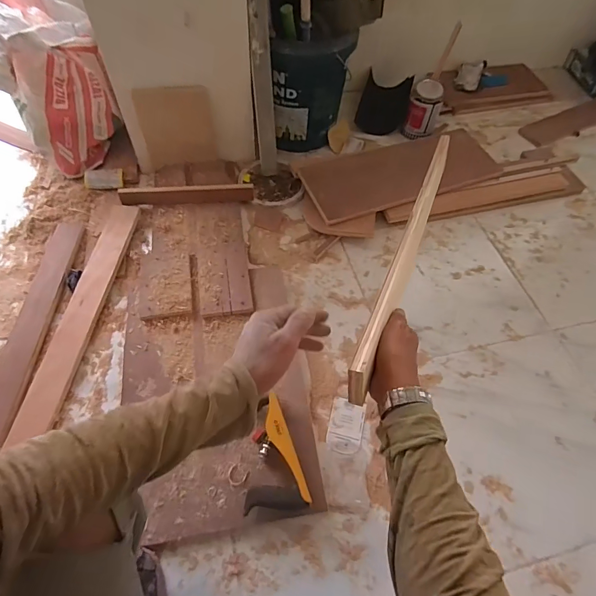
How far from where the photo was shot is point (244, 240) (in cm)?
102.6

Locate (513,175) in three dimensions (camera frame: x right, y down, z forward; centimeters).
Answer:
(62.0, -35.1, 115.0)

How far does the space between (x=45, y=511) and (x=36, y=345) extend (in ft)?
2.242

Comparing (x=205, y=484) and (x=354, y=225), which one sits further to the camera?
(x=354, y=225)

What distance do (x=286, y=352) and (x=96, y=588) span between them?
11.53 inches

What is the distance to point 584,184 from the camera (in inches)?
46.63

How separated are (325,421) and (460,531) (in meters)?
0.451

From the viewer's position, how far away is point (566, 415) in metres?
0.806

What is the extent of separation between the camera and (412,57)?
1407 mm

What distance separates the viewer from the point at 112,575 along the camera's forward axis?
0.364 metres

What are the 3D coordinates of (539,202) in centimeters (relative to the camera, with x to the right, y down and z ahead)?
(69.8, -27.5, 115.4)

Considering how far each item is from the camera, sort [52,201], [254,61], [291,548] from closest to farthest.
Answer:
1. [291,548]
2. [254,61]
3. [52,201]

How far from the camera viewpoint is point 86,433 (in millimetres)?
316

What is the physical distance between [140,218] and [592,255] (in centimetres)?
120.9

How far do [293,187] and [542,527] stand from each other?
98.0cm

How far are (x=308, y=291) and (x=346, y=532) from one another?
1.726ft

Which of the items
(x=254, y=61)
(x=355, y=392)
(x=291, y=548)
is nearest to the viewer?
(x=355, y=392)

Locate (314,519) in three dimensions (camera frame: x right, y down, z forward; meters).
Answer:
(0.029, 0.399, 0.670)

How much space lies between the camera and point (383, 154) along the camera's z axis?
1125 millimetres

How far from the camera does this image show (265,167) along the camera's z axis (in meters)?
1.157

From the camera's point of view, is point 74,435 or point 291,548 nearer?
point 74,435

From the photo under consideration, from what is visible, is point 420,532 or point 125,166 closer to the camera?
point 420,532

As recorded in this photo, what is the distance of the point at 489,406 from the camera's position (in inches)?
32.15
